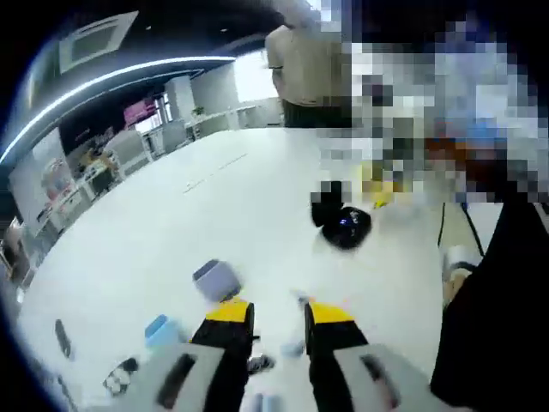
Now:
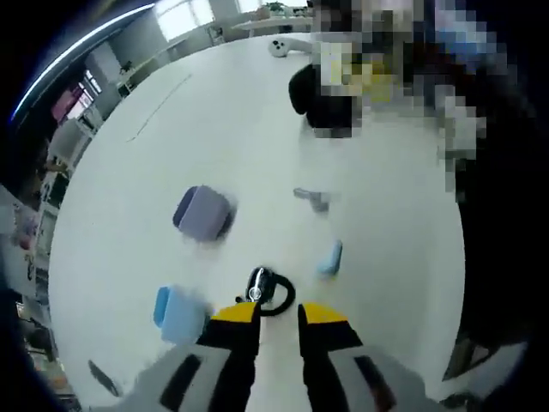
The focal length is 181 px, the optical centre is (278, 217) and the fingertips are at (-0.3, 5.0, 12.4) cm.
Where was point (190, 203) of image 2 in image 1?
[209, 271]
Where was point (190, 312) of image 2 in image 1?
[176, 340]
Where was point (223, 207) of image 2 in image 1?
[232, 283]
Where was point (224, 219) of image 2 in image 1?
[230, 291]
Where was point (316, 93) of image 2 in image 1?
[341, 201]
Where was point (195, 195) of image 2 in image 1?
[214, 267]
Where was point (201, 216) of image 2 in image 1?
[214, 282]
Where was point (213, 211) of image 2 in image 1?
[224, 283]
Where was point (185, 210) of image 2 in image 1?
[204, 274]
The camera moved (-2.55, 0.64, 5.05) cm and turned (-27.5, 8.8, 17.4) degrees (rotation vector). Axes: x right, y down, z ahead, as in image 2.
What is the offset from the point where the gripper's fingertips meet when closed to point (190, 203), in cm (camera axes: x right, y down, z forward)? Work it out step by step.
Same point in image 1: (209, 271)
Lens distortion: small
Without the rotation = (209, 271) rotated by (27.5, -8.8, -17.4) degrees = (186, 207)
Disparity in x = 186 - 190 = -4 px, too small to triangulate
Depth ~ 14.9 cm
Right of the camera ~ -7.8 cm
Down from the camera ~ -1.3 cm
From the fingertips = (right, down, depth) - fingertips = (-7.8, -1.3, 14.9) - (-0.3, 5.0, 12.4) = (-7.5, -6.3, 2.5) cm
Would closing now pinch that exact spot? no
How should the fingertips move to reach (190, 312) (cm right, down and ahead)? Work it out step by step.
Same point in image 1: (176, 340)
Lens distortion: too large to triangulate
Depth ~ 13.1 cm
Right of the camera ~ -7.7 cm
Down from the camera ~ 8.3 cm
From the fingertips = (right, down, depth) - fingertips = (-7.7, 8.3, 13.1) - (-0.3, 5.0, 12.4) = (-7.4, 3.3, 0.7) cm
Would closing now pinch that exact spot? no
